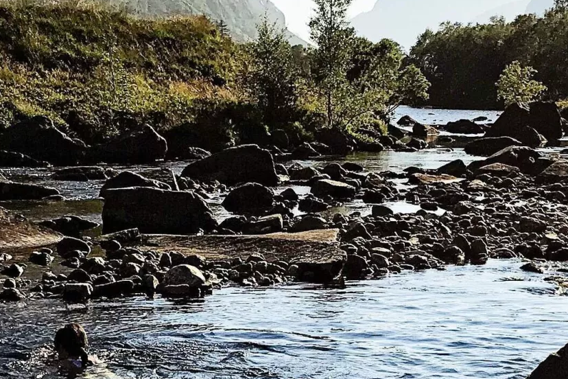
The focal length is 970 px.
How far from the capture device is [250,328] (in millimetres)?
12997

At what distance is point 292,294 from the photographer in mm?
15631

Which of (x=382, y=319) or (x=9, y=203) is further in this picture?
(x=9, y=203)

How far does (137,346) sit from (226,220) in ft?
37.0

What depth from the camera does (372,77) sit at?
61.0m

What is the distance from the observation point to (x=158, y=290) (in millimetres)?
15618

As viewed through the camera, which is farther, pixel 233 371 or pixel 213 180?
pixel 213 180

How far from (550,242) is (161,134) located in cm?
3005

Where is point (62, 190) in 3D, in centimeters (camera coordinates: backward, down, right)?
(-3111, 3, -702)

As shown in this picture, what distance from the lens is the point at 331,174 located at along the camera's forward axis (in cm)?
3584

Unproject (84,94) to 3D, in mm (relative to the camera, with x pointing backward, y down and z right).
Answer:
(-49969, -4853, -10170)

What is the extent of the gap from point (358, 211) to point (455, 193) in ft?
13.9

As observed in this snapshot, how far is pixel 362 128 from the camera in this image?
6057 cm

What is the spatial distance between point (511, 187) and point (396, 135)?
3342 cm

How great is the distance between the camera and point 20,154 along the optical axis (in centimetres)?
4065

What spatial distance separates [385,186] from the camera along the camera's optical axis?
106 feet

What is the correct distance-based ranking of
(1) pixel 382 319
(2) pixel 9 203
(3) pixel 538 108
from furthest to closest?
(3) pixel 538 108 → (2) pixel 9 203 → (1) pixel 382 319

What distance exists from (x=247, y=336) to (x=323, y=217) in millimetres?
12806

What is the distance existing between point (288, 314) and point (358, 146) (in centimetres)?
4198

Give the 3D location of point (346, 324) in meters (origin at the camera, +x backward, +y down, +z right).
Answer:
(-13.34, 1.85, 0.86)

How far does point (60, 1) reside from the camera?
60494 mm

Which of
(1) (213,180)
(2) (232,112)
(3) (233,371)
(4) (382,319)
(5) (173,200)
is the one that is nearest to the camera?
(3) (233,371)

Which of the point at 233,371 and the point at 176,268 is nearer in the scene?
the point at 233,371
